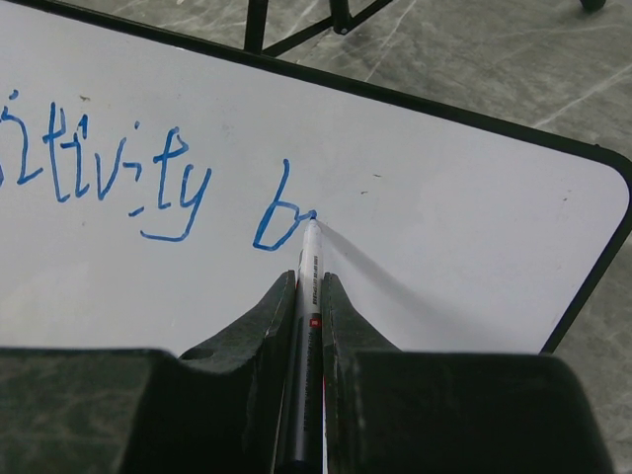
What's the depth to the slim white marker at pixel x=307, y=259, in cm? ~15.2 centimetres.
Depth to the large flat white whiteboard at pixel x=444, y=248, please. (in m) ~0.192 metres.
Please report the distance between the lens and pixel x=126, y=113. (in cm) ~19.7 centimetres.
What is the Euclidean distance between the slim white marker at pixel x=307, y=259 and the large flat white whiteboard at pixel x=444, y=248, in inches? ~3.0 inches.
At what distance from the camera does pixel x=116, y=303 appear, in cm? ~23.9 centimetres.
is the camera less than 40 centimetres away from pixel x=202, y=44 Yes.
